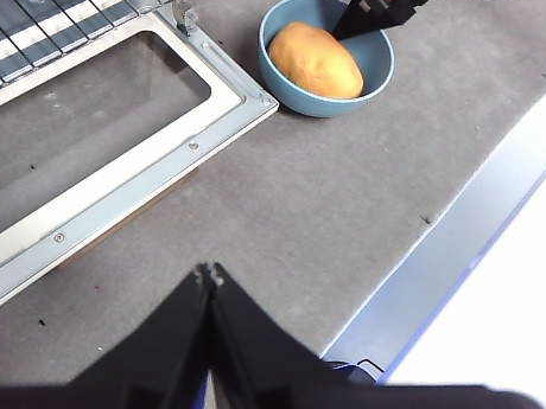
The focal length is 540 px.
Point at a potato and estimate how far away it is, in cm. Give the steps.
Pixel: (317, 62)
Edge pixels: (278, 33), (359, 95)
Size in the image = sqrt((359 - 278)^2 + (95 - 33)^2) = 102 px
Physical size: about 8.9 cm
Depth = focal length * physical size / size in the image = 540 * 8.9 / 102 = 47.1 cm
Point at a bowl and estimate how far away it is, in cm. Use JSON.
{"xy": [380, 78], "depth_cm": 46.6}
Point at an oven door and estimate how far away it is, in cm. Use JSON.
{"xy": [58, 164], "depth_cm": 43.7}
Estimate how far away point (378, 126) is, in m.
0.509
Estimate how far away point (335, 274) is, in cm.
42.8
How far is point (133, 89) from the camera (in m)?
0.485
